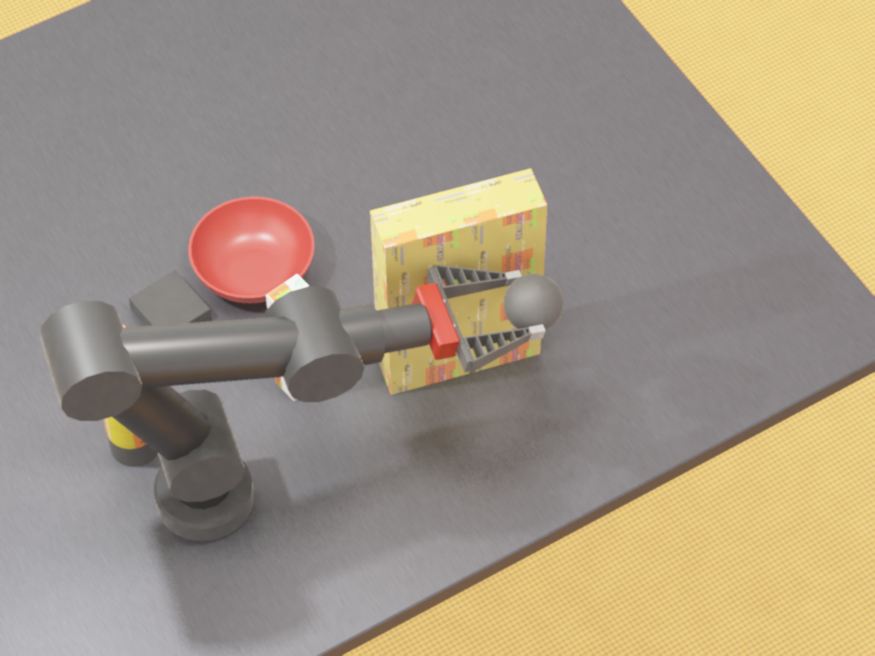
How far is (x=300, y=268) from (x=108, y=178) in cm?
29.3

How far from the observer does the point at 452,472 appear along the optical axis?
2942mm

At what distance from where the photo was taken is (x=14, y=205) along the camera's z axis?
316.8cm

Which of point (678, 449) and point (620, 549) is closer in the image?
point (678, 449)

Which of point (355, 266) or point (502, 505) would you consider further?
point (355, 266)

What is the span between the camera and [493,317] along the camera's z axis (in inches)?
115.71

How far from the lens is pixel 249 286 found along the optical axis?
10.138 feet

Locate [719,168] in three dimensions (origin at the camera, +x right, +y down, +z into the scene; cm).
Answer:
(35.5, -20.1, 319.4)

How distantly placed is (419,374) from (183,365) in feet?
1.387

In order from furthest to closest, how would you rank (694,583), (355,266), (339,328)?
(694,583) > (355,266) > (339,328)

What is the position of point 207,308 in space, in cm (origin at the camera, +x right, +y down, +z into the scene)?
(-27.7, -2.3, 304.5)

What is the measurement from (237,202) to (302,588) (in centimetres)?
52.1

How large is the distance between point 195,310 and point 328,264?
181 millimetres

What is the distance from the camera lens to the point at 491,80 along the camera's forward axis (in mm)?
3278

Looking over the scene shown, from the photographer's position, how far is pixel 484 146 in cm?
321.6

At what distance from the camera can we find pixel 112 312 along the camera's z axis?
103.89 inches

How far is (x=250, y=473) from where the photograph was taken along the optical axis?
2.943 meters

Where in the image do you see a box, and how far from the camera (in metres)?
(463, 239), 2.795 metres
